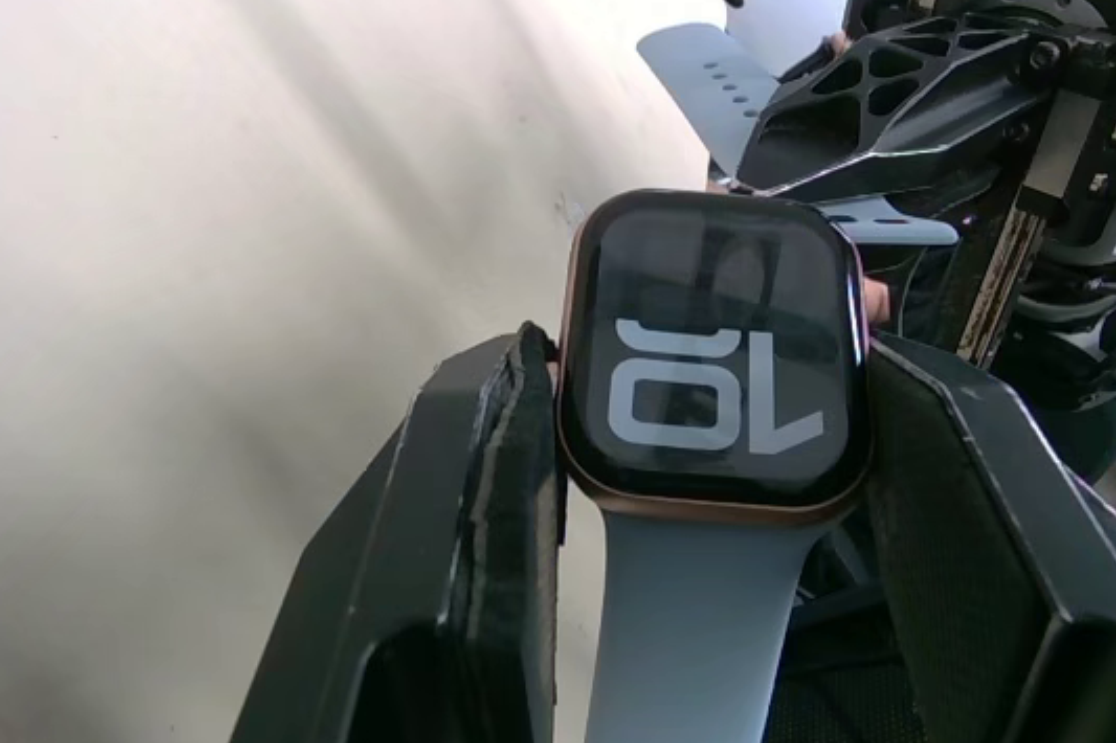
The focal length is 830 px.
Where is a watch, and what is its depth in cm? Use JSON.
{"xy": [710, 398], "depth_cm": 8.8}
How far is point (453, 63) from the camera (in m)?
0.207
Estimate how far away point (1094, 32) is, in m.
0.142
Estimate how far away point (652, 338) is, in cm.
9.2
